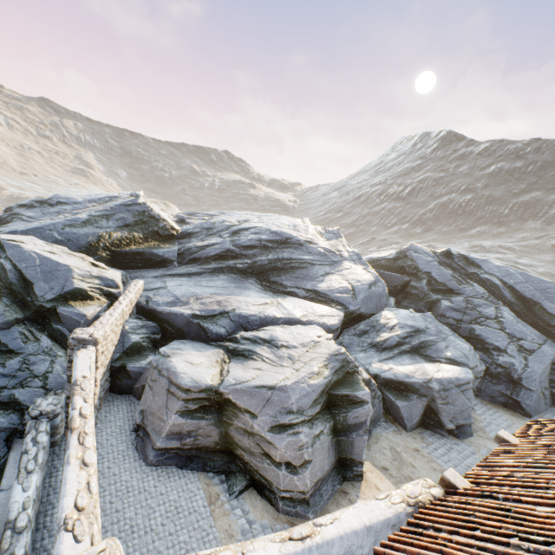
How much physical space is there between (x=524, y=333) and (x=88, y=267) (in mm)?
23371

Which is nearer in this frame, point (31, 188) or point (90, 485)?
point (90, 485)

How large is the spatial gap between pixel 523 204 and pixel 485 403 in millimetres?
80577

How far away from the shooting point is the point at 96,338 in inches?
302

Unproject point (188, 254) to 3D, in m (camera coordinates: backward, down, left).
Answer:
(-16.97, -1.41, 5.44)

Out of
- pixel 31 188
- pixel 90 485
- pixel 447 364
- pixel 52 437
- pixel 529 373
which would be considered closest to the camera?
pixel 90 485

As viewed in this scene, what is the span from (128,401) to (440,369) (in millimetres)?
13068

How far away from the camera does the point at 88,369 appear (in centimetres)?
669

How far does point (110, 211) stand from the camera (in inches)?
616

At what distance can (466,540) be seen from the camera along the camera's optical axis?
388cm

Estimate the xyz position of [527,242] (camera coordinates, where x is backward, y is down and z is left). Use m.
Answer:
(-59.66, -7.55, -53.78)

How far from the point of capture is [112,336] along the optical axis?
9508mm

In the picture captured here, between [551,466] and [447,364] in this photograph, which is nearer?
[551,466]

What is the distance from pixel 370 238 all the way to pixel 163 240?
6933cm

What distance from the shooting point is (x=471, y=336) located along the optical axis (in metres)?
16.5

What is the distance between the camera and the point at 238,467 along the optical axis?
8031 millimetres

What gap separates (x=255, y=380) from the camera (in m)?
8.15

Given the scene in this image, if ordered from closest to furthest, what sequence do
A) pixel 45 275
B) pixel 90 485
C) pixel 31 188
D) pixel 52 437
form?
pixel 90 485 < pixel 52 437 < pixel 45 275 < pixel 31 188

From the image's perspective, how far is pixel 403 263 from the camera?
22312mm

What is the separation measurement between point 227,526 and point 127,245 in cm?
1417

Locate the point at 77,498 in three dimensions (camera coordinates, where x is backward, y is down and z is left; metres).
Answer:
(-4.05, 3.22, 2.92)

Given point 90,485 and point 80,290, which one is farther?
point 80,290

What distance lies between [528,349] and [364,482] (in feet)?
44.3
